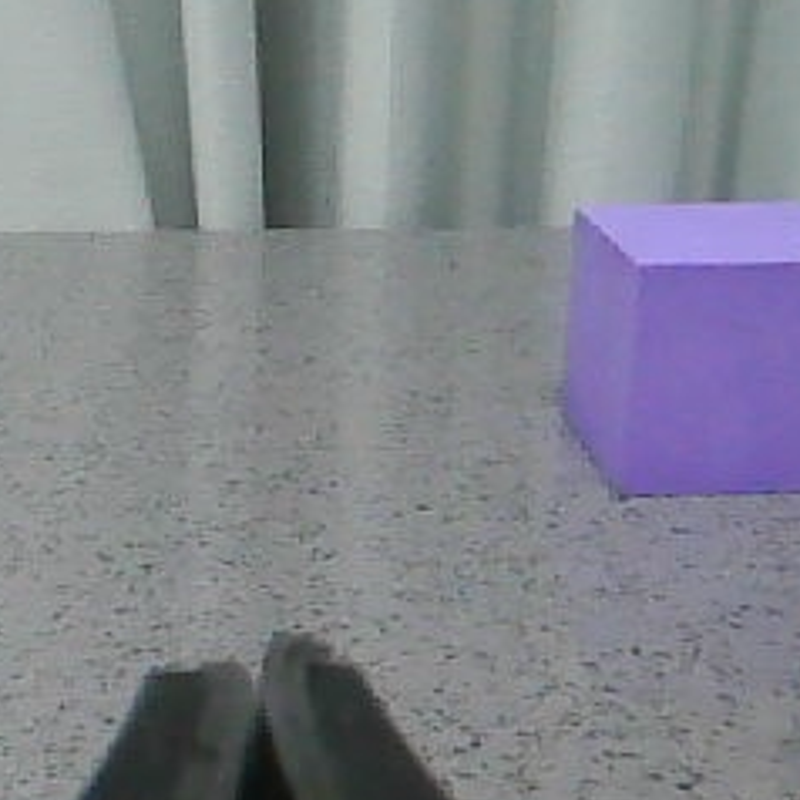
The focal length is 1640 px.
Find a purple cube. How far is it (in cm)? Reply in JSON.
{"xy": [727, 324], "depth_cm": 39.2}
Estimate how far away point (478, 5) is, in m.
0.68
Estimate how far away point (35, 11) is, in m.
0.63
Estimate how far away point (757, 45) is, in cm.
67.5
